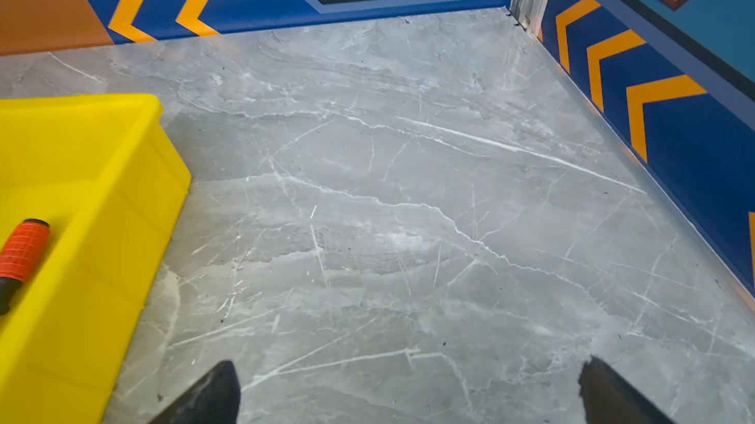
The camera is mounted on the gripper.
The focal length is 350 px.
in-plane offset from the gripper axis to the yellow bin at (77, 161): Left by 26.1cm; down by 2.3cm
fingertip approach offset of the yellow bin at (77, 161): 19.2cm
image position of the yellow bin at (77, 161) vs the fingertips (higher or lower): Higher
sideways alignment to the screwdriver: Left by 25.9cm
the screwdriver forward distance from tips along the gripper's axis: 12.4cm
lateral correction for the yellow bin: Left
